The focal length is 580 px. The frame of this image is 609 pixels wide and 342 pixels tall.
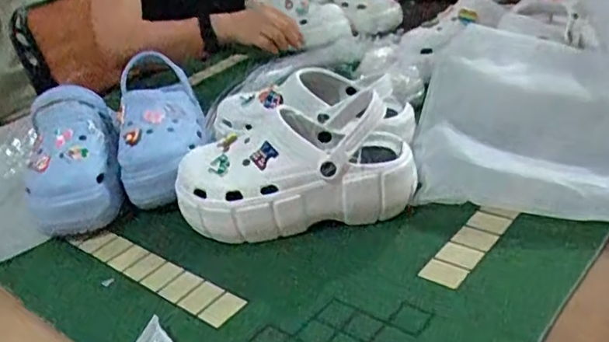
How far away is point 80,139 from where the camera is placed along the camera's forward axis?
722 millimetres

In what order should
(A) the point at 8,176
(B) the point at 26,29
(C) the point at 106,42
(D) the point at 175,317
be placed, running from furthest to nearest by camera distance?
1. (B) the point at 26,29
2. (C) the point at 106,42
3. (A) the point at 8,176
4. (D) the point at 175,317

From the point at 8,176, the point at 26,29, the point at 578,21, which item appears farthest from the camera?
the point at 26,29

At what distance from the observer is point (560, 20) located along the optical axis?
0.952 meters

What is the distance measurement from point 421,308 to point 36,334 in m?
0.385

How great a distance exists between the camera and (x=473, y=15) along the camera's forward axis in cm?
94.8

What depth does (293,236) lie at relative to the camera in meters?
0.632

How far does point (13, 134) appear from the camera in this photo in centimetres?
85.4

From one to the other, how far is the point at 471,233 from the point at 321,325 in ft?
0.649

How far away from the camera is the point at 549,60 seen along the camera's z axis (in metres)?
0.747

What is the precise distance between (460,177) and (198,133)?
339 mm

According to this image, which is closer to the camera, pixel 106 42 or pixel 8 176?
pixel 8 176

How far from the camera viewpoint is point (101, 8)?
1181mm

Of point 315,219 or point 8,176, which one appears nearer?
point 315,219

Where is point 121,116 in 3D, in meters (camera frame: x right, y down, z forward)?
(-0.235, -0.069, 0.748)

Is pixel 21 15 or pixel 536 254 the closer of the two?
pixel 536 254

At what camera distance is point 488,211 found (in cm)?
61.6

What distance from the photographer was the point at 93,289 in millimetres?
611

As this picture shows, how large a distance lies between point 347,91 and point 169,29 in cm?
48.7

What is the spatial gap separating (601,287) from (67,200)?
570mm

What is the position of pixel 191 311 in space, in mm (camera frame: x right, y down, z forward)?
(-109, 136, 563)

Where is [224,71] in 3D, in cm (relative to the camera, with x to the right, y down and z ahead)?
(-16.0, -20.0, 117.3)

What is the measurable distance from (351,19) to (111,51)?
0.524 metres
